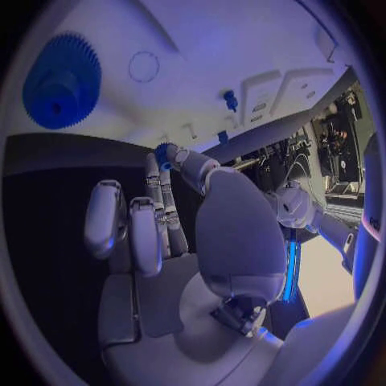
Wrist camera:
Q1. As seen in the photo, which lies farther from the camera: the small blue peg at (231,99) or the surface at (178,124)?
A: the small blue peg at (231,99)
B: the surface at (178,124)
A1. B

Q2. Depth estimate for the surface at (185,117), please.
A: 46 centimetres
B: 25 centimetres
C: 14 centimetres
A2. C

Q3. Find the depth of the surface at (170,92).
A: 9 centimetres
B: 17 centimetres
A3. A

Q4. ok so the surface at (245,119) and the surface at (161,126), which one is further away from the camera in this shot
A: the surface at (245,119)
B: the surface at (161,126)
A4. A

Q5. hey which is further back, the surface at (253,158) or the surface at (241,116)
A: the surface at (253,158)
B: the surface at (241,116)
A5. A

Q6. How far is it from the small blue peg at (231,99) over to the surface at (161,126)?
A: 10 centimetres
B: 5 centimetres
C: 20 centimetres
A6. A

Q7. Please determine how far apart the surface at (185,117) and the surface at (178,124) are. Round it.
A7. 2 centimetres

